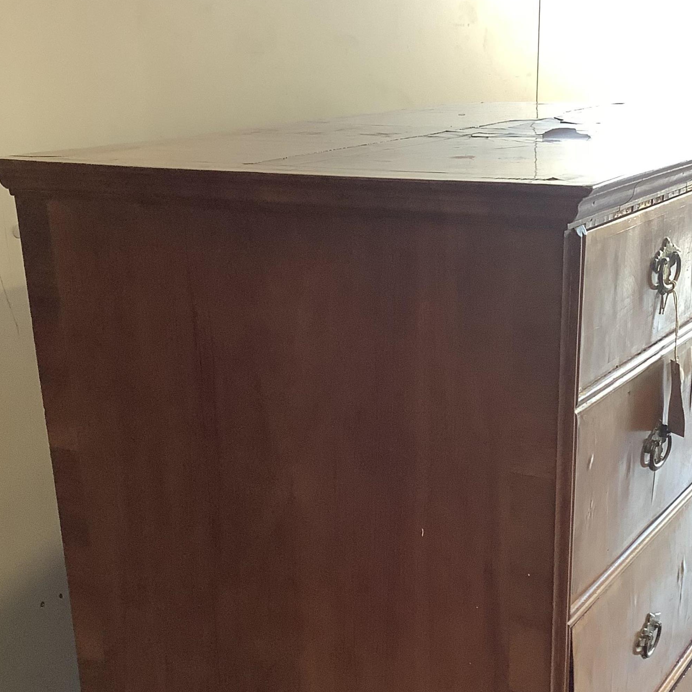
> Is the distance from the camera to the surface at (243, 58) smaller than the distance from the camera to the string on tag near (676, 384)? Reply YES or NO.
NO
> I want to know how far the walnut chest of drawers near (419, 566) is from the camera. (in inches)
approximately 61.5 inches
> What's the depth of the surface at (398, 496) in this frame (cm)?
approximately 154.9 centimetres
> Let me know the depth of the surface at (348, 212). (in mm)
approximately 1471 millimetres
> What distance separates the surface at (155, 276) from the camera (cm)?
approximately 157.7 centimetres
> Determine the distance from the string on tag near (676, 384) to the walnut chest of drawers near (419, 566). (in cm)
approximately 32.1 centimetres
